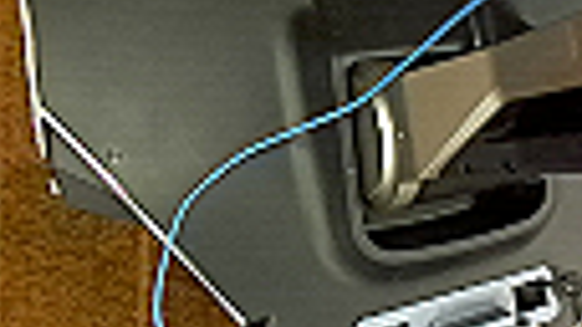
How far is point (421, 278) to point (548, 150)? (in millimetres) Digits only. 231
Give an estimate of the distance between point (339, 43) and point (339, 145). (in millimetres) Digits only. 116
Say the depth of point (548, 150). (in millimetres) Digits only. 216
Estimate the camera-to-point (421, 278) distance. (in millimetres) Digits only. 418
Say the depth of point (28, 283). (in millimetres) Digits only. 670
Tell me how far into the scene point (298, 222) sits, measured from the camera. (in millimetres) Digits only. 386
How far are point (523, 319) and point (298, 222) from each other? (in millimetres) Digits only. 252
